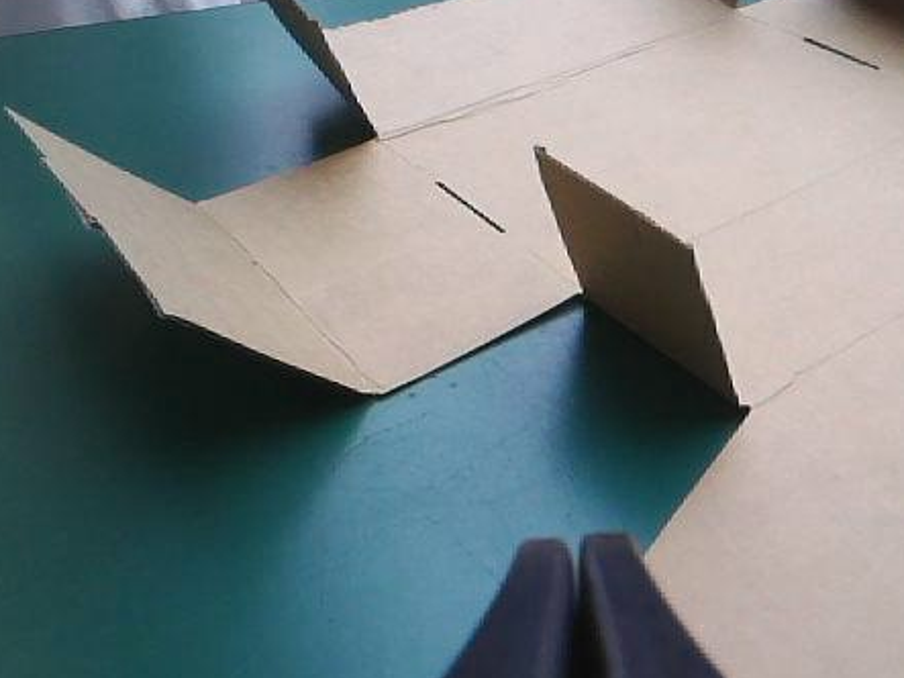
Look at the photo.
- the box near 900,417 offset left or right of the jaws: right 5.0 inches
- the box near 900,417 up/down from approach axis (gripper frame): down 3.5 inches
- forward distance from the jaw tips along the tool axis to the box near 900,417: 9.6 inches
